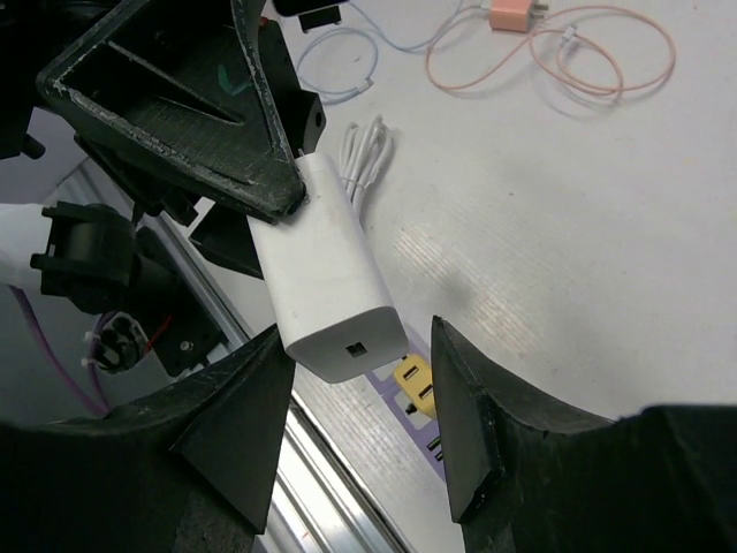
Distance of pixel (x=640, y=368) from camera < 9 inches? nope
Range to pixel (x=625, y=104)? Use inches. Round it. about 17 inches
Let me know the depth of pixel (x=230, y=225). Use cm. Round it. about 20 centimetres
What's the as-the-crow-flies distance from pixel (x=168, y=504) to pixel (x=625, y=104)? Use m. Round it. about 0.50 metres
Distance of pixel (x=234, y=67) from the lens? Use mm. about 150 millimetres
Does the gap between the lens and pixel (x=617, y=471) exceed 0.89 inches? yep
